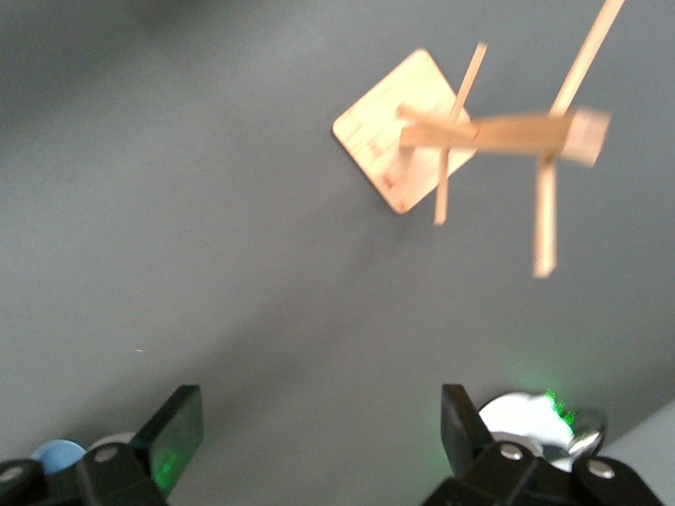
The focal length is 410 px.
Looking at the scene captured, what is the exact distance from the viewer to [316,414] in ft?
2.153

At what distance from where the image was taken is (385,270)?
2.011 feet

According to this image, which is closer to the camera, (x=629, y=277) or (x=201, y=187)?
(x=201, y=187)

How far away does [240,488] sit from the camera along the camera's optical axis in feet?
2.184

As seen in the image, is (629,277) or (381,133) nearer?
(381,133)

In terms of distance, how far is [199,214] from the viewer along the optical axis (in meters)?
0.544

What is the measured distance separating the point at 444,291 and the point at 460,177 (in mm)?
177

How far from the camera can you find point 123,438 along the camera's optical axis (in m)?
0.604

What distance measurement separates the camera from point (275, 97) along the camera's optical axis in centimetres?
52.4

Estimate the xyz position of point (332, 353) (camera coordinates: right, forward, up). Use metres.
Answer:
(-0.012, 0.633, -0.154)

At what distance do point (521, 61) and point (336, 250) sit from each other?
0.372 metres

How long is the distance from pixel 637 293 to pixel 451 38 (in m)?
0.543

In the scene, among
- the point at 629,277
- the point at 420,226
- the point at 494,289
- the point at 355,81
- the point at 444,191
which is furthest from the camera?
the point at 629,277

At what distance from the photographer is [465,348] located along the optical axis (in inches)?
26.57

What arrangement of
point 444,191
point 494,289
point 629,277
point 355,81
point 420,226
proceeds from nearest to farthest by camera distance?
point 444,191 → point 355,81 → point 420,226 → point 494,289 → point 629,277

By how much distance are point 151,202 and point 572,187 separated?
619 millimetres

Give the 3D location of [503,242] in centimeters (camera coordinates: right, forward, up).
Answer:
(25.5, 63.7, 1.8)

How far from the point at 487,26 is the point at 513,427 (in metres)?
0.609

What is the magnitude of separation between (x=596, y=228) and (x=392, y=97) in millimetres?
404

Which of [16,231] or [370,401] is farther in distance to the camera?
[370,401]

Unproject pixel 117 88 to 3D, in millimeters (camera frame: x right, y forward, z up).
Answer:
(-270, 489, 202)

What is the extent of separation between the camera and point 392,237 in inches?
23.69

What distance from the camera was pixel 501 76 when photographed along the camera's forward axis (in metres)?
0.569
